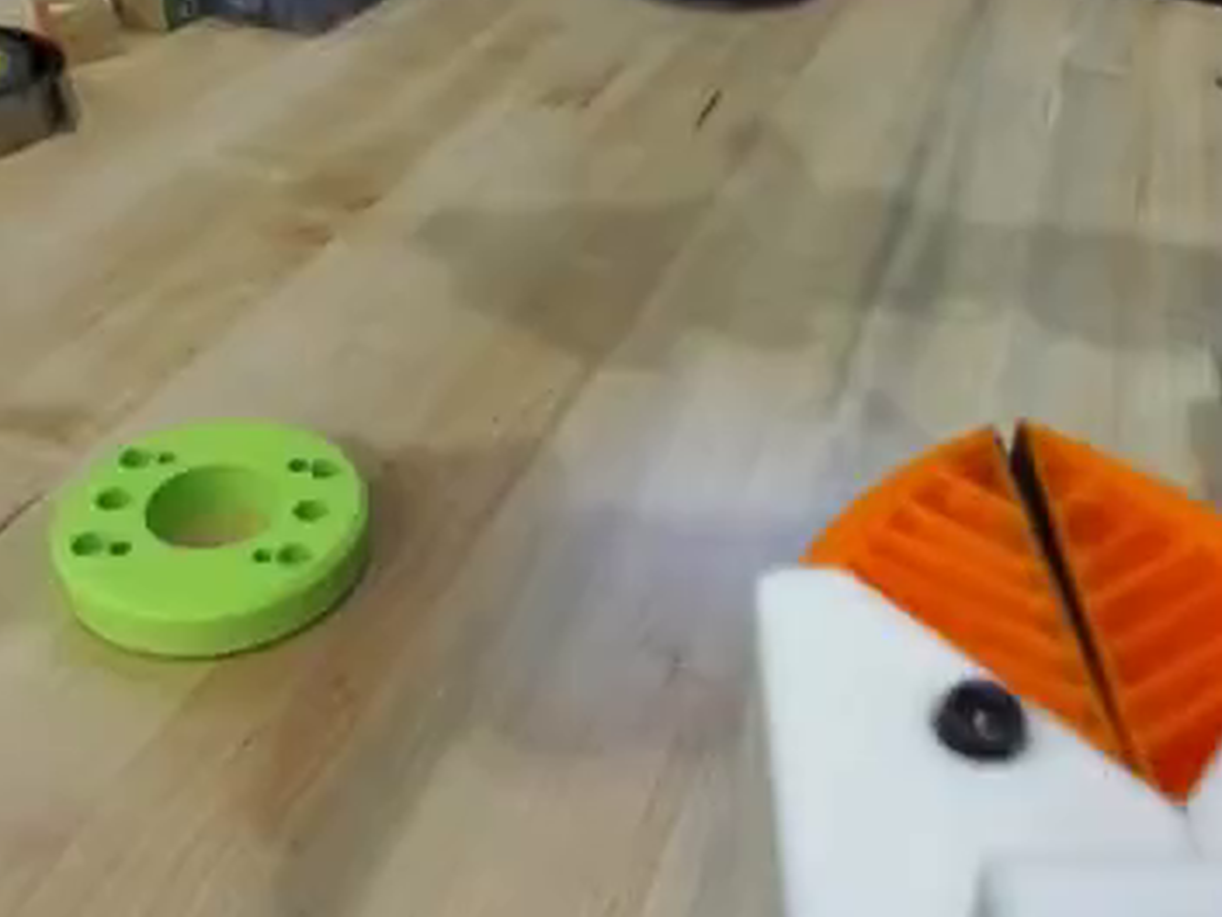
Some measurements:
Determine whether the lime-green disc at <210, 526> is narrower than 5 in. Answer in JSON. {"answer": true}
